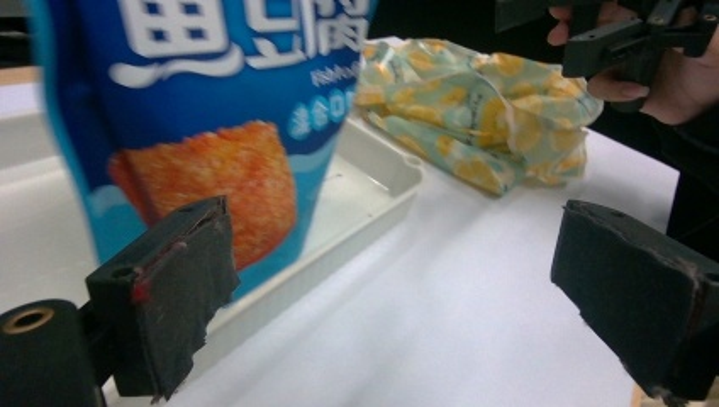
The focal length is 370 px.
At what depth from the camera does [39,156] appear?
0.245 m

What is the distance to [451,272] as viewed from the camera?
26.4 centimetres

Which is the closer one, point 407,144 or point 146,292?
point 146,292

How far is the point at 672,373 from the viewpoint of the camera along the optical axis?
2.54 inches

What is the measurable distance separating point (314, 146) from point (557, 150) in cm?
25.5

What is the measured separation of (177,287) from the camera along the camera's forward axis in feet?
0.229

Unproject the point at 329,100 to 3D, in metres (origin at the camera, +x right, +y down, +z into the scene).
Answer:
(-0.015, -0.052, 0.185)

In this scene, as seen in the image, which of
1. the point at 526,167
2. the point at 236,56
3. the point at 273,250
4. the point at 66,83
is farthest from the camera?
the point at 526,167

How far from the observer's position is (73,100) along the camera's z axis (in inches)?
4.71

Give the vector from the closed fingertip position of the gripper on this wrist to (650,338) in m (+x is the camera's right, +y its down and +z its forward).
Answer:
(0.044, 0.017, -0.046)

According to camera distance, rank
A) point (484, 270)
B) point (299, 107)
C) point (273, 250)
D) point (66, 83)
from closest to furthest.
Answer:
1. point (66, 83)
2. point (299, 107)
3. point (273, 250)
4. point (484, 270)

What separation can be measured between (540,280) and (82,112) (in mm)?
291

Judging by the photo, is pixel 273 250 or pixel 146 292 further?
pixel 273 250

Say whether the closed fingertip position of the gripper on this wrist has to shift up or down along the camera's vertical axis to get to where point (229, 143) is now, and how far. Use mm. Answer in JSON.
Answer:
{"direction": "up", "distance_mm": 32}

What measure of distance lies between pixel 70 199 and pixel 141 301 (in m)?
0.231

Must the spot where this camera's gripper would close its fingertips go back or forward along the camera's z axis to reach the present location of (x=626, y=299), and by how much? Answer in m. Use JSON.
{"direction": "back", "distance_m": 0.041}

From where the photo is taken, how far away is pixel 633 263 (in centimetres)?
7.1

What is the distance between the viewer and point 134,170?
0.136 metres

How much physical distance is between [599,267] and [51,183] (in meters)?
0.302

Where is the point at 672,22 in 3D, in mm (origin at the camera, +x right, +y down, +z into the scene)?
(178, -103, 209)

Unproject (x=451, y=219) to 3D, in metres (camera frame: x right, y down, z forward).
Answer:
(0.077, 0.013, 0.310)

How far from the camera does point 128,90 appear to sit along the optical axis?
0.119 m

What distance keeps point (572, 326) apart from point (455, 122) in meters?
0.209

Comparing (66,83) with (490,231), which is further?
(490,231)

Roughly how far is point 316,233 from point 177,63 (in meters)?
0.157

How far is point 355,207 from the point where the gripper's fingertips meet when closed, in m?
0.179

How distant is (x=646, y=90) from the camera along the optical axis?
27.7 centimetres
